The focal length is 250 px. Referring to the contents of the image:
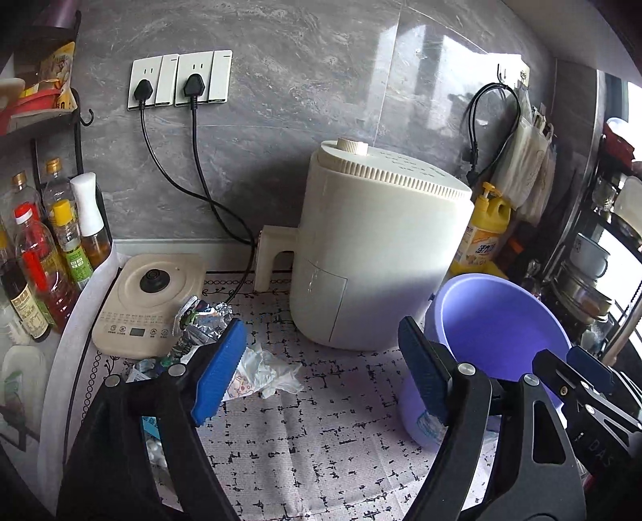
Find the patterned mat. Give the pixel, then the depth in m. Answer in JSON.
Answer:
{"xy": [321, 432], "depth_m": 0.233}

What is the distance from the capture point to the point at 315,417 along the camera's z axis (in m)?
0.251

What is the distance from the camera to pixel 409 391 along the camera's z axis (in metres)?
0.239

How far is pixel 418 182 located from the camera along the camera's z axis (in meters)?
0.209

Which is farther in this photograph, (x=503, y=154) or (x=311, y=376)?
(x=503, y=154)

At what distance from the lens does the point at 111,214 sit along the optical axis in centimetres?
34.6

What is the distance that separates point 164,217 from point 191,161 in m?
0.121

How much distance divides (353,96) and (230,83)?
202 millimetres

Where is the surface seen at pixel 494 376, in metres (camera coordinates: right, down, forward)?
(0.246, 0.170, 0.256)

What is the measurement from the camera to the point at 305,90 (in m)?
0.328

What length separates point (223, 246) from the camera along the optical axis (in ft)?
1.430

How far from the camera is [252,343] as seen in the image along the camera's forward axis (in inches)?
12.84

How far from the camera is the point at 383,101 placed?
0.362m

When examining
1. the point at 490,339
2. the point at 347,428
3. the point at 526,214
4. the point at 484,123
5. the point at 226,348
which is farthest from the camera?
the point at 526,214

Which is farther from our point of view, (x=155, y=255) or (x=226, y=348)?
(x=155, y=255)

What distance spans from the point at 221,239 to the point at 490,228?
593 millimetres

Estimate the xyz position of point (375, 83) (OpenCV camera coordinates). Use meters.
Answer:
(0.094, -0.297, 0.339)

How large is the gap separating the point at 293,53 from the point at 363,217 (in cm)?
29.7
